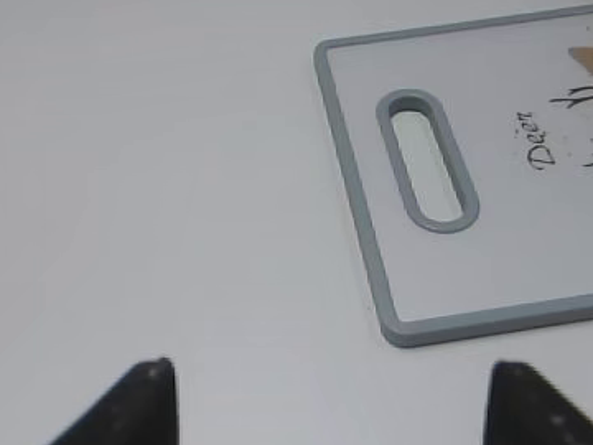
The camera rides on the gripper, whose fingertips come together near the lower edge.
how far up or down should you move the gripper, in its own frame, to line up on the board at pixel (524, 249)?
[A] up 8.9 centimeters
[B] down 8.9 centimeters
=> [B]
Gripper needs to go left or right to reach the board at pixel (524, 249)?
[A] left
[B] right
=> [B]
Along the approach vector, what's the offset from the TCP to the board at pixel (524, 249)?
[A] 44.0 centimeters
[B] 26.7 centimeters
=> [B]
